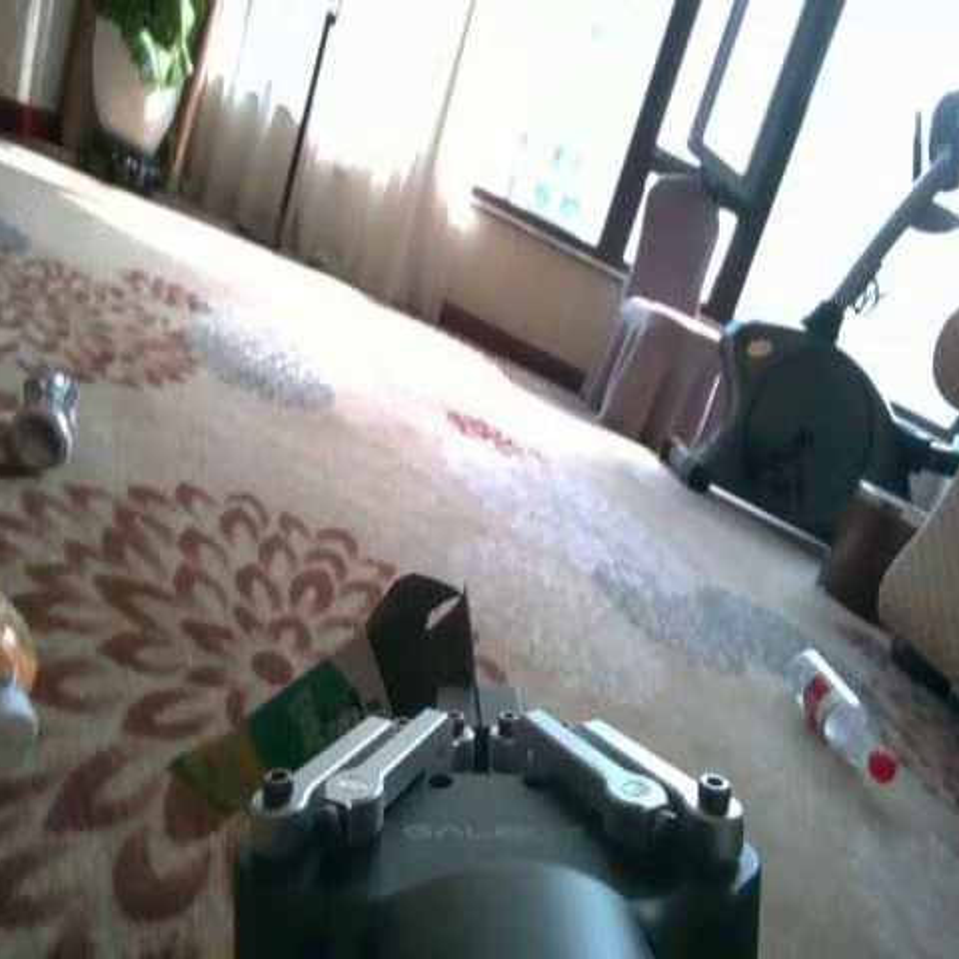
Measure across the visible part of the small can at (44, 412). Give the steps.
True size ≈ 10.9 cm
Edge pixels: (39, 473), (49, 369)
Apparent size = sqrt((49 - 39)^2 + (473 - 369)^2) = 104 px
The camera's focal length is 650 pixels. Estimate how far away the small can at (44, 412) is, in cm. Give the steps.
Depth = focal length * true size / apparent size = 650 * 10.9 / 104 = 68.1 cm
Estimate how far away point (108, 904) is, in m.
0.355
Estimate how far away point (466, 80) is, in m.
2.924
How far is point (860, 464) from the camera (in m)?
2.351
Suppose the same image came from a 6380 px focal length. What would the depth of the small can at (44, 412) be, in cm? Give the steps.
Depth = focal length * true size / apparent size = 6380 * 10.9 / 104 = 668.7 cm
